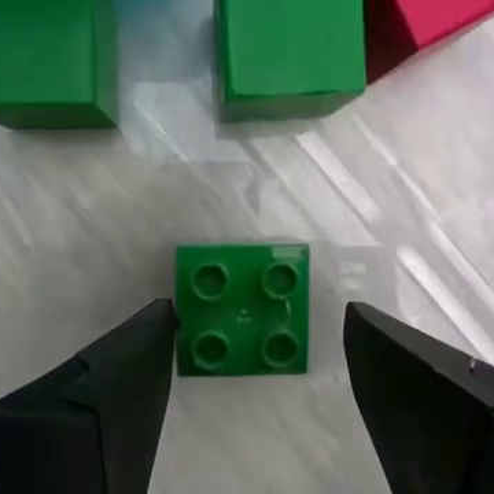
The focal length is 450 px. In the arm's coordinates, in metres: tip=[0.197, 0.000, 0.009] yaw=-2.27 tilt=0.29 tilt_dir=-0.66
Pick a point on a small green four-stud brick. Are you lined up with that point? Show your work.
Small green four-stud brick: pixel (242, 309)
Going straight down, the gripper lands at: (265, 323)
Error right in the image ≈ -0.006 m
Error up in the image ≈ 0.004 m
Image right, in the arm's axes = (cos(yaw), sin(yaw)) = (cos(-2.27), sin(-2.27)) = (-0.644, -0.765)
Image up, in the arm's axes = (-sin(yaw), cos(yaw)) = (0.765, -0.644)
Move = error right × image right + error up × image up = -0.006 × (-0.644, -0.765) + 0.004 × (0.765, -0.644) = (0.007, 0.002) m
New position = tip + move = (0.197, 0.000) + (0.007, 0.002) = (0.204, 0.002) m
Distance to move = √(0.007² + 0.002²) = 0.007 m
Lined up (within 0.02 m)? 0.007 < 0.02, so yes
